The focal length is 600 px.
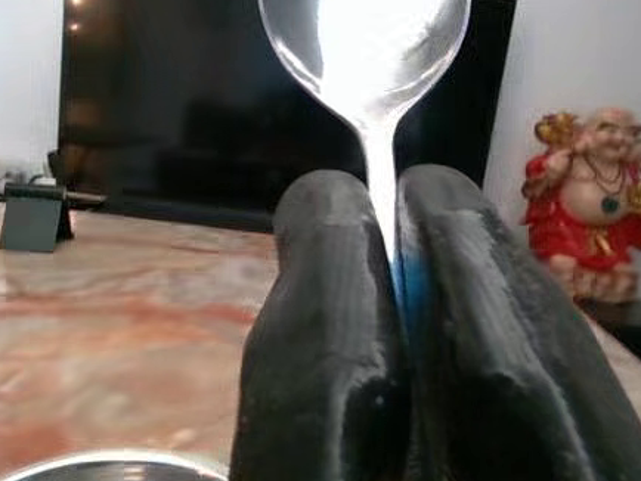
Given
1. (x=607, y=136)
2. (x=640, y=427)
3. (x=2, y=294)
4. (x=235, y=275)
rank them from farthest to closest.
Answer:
(x=607, y=136), (x=235, y=275), (x=2, y=294), (x=640, y=427)

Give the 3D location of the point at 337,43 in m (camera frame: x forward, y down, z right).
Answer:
(0.109, -0.037, 0.003)

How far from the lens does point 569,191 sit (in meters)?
1.400

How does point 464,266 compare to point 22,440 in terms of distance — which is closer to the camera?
point 464,266

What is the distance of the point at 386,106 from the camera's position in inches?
4.38

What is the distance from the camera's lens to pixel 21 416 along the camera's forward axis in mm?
376

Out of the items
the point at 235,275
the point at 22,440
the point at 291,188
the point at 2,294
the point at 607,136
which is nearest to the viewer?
the point at 291,188

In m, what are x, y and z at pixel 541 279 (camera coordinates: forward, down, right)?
(0.074, 0.005, 0.027)

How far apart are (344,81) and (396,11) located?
1.6 cm

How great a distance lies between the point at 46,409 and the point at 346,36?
1.200 ft

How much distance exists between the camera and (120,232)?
32.95 inches

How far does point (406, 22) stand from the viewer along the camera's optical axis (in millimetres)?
109

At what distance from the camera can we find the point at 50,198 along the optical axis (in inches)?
28.40

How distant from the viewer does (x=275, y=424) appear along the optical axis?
0.067 m

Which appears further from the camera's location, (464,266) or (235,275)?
(235,275)

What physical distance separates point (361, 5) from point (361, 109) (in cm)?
1.9

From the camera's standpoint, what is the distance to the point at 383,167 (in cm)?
11.0

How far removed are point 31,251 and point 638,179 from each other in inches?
53.53

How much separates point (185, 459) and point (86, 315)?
0.314m

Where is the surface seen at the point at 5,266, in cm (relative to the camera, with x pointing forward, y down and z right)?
(64.4, 2.8, -34.9)

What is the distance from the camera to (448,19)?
11.1 centimetres

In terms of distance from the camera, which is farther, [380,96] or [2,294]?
[2,294]

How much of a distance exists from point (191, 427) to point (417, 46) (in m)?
0.338
